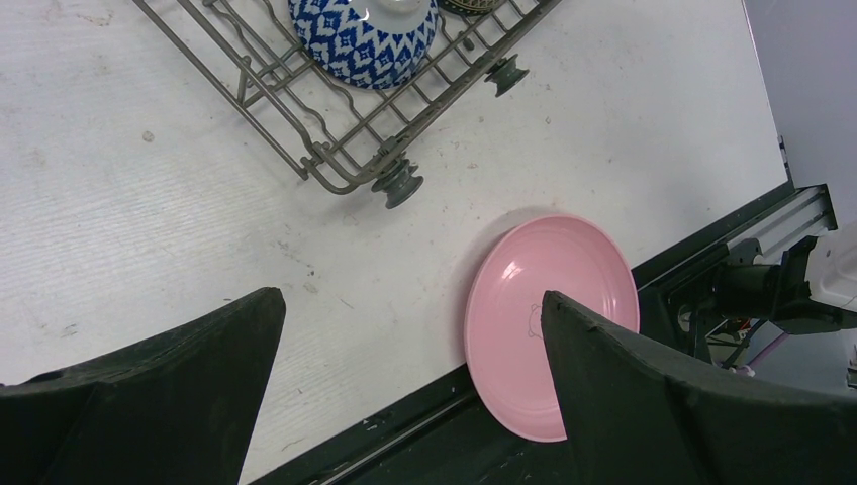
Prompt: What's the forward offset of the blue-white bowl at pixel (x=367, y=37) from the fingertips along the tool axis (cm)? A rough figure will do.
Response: ~22cm

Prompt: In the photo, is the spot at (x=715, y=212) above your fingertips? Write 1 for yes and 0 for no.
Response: 1

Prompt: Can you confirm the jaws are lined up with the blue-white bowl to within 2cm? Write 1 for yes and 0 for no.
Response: 0

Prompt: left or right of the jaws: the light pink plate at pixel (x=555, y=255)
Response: right

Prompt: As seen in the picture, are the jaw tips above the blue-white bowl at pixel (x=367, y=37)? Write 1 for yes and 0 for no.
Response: 0

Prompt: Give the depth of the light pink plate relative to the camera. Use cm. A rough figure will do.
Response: ~41cm

